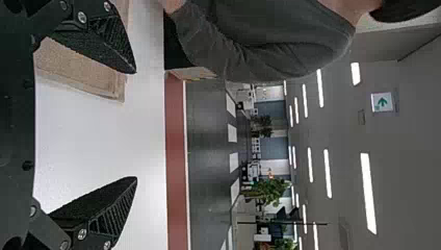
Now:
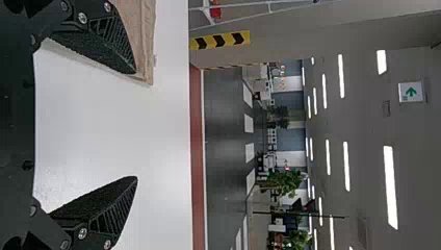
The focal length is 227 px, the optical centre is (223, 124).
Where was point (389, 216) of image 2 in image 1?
[368, 221]
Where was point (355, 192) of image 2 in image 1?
[336, 199]
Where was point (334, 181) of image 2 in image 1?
[316, 189]
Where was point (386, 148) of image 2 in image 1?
[363, 155]
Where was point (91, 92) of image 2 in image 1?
[55, 111]
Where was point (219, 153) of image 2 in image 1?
[203, 163]
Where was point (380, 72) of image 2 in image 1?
[354, 83]
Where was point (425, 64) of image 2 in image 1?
[394, 76]
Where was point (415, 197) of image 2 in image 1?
[390, 202]
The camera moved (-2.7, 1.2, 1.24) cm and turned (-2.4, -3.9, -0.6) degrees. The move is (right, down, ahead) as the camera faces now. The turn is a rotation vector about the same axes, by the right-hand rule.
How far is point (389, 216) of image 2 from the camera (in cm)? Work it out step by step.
In image 1: (368, 221)
Lens distortion: small
Corrected for the turn = (368, 221) rotated by (2.4, 3.9, 0.6) degrees = (387, 216)
Shift in x = 387 - 389 = -2 px, too small to triangulate
Depth by eye ≈ 354.0 cm
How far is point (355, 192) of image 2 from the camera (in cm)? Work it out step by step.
In image 1: (336, 199)
Lens distortion: small
Corrected for the turn = (336, 199) rotated by (2.4, 3.9, 0.6) degrees = (354, 192)
Shift in x = 354 - 355 = -1 px, too small to triangulate
Depth by eye ≈ 537.3 cm
